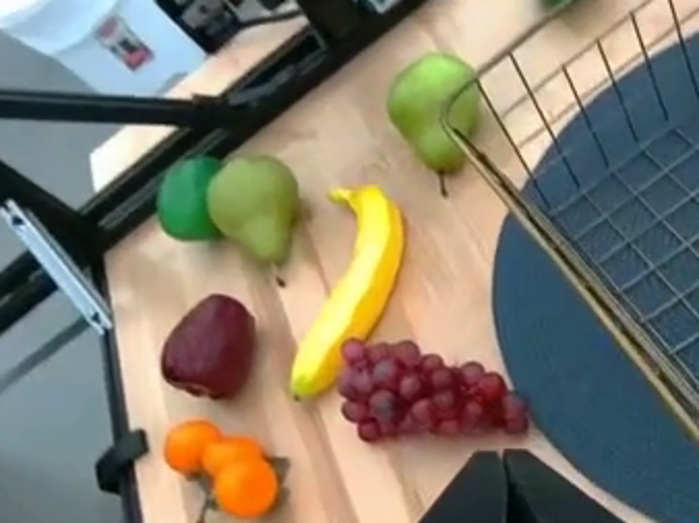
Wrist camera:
Prompt: I'm trying to figure out if the lime located at (x=185, y=189) or the dark red apple is closer to the camera. Which?
Response: the dark red apple

Prompt: How far do you reckon the lime located at (x=185, y=189) is from the dark red apple located at (x=207, y=358)?
Response: about 0.182m

Prompt: The dark red apple — how wide is it in reality?
Response: about 0.067m

